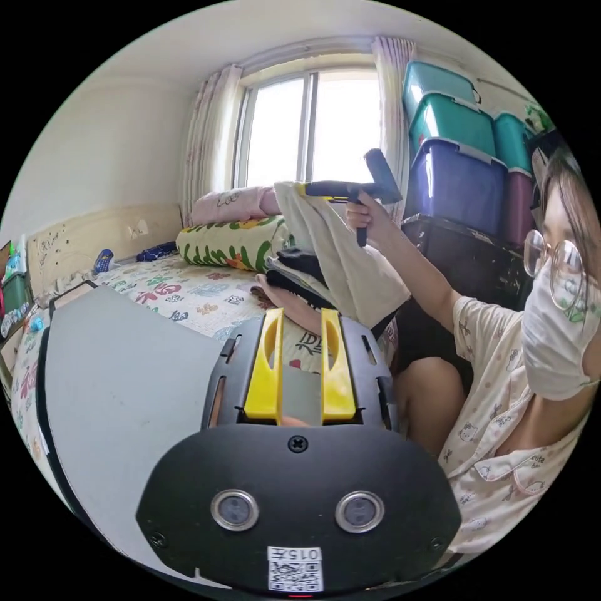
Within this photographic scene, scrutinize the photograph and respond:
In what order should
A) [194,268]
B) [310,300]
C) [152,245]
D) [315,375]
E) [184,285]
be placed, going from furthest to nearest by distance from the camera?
[152,245] > [194,268] > [184,285] > [310,300] > [315,375]

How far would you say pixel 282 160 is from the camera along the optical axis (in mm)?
2416

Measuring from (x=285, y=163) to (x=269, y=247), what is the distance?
84.81 inches

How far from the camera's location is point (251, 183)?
2763mm

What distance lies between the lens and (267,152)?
2.44 m

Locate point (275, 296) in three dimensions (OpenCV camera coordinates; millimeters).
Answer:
(-149, -47, 948)

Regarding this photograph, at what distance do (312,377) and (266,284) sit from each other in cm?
65.3

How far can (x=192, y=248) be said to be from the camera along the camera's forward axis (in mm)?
1807

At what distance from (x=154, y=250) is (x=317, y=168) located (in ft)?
10.44

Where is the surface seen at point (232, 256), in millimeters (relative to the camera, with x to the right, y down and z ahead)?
(-691, -474, 1621)

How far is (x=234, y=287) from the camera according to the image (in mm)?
1253

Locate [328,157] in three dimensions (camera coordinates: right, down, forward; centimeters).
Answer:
(39.7, -227.6, 213.5)

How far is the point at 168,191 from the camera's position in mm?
2668

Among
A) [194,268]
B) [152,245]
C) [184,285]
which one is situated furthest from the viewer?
[152,245]

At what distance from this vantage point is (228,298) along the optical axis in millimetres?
1056

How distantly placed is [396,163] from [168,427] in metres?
2.50

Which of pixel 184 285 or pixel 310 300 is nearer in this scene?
pixel 310 300

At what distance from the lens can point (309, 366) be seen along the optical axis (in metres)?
0.57

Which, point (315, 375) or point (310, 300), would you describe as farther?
point (310, 300)

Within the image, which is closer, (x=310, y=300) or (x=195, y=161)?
(x=310, y=300)

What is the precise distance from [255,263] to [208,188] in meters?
2.29

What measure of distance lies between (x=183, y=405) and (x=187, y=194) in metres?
4.02

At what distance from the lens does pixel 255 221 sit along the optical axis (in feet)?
5.10
